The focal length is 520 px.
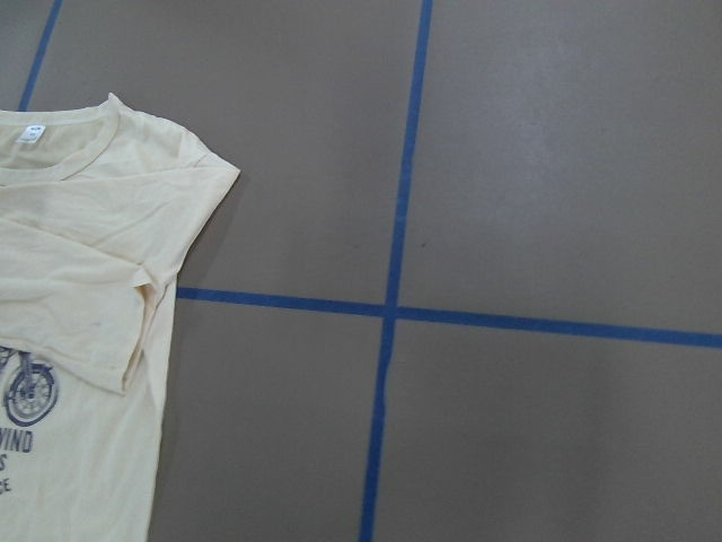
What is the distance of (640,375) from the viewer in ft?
1.199

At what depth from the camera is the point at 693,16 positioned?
1.426 feet

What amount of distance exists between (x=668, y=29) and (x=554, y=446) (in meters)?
0.354

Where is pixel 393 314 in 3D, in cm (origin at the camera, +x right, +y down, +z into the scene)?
(2.4, 3.5, 40.6)

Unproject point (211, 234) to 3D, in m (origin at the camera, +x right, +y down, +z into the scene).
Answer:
(-0.131, -0.030, 0.453)

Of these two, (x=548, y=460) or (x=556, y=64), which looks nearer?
(x=548, y=460)

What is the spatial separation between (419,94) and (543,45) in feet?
0.374

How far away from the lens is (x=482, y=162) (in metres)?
0.429

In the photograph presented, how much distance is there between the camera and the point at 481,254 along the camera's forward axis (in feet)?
1.338

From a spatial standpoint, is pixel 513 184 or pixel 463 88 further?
pixel 463 88

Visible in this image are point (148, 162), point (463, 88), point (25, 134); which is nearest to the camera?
point (463, 88)

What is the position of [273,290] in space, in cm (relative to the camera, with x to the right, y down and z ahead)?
(-7.3, 1.8, 42.8)

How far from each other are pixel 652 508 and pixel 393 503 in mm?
171

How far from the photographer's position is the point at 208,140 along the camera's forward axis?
1.574 feet

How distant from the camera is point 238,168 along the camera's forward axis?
465mm

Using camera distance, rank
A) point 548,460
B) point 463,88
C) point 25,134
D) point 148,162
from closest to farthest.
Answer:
point 548,460
point 463,88
point 148,162
point 25,134

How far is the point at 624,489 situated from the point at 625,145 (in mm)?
256

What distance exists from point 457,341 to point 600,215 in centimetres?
14.8

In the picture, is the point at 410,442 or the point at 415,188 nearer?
the point at 410,442

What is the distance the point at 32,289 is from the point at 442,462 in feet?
1.241

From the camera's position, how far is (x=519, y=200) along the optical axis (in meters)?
0.415

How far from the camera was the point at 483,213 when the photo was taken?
41.7 centimetres

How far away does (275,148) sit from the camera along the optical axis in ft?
1.525
